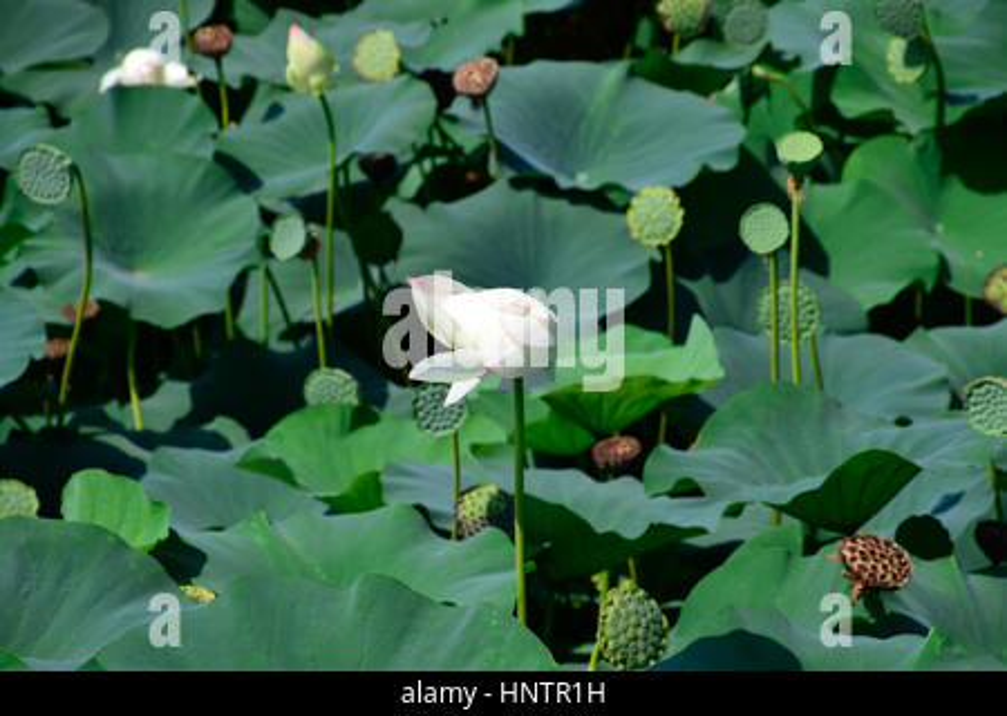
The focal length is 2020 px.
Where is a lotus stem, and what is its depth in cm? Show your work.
Location: (83, 291)
Endpoints: (61, 421), (79, 171)
Apparent size = sqrt((79 - 61)^2 + (421 - 171)^2) = 251 px
True size ≈ 39.2 cm
Depth = focal length * true size / apparent size = 2020 * 39.2 / 251 = 315.5 cm
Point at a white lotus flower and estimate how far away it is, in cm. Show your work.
Location: (480, 334)
Endpoints: (419, 318), (551, 345)
Apparent size = sqrt((551 - 419)^2 + (345 - 318)^2) = 135 px
True size ≈ 14.1 cm
Depth = focal length * true size / apparent size = 2020 * 14.1 / 135 = 211.0 cm
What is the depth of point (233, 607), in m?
2.16
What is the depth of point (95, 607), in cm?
240.1
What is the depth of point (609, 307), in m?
3.32
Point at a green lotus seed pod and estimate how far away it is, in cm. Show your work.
Location: (632, 627)
Endpoints: (623, 580), (638, 667)
Apparent size = sqrt((638 - 623)^2 + (667 - 580)^2) = 88 px
True size ≈ 10.5 cm
Depth = focal length * true size / apparent size = 2020 * 10.5 / 88 = 241.0 cm
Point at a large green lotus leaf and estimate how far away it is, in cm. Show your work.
Location: (336, 634)
Endpoints: (99, 656), (529, 634)
Apparent size = sqrt((529 - 99)^2 + (656 - 634)^2) = 431 px
True size ≈ 46.2 cm
Depth = focal length * true size / apparent size = 2020 * 46.2 / 431 = 216.5 cm
